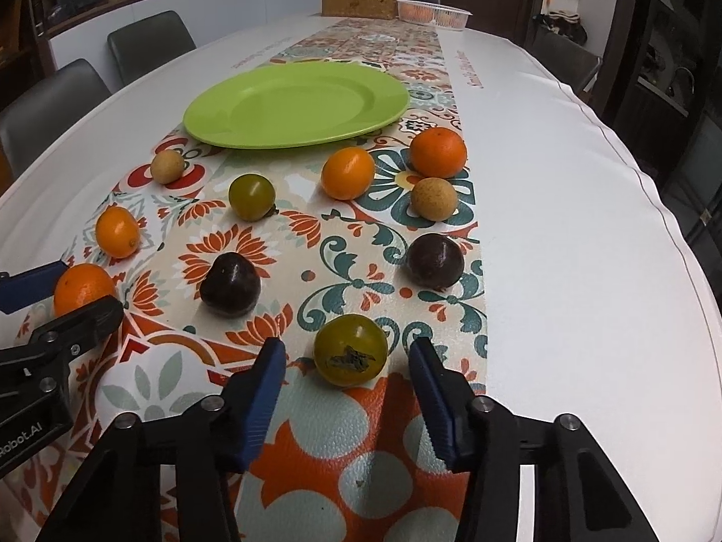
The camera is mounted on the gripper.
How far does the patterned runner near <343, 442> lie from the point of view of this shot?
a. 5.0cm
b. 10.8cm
b.
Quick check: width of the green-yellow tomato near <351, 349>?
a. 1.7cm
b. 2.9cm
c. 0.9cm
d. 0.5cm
b.
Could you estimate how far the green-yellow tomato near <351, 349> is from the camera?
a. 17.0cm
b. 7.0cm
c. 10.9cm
c.
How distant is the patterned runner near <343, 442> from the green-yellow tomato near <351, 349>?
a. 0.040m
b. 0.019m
a.
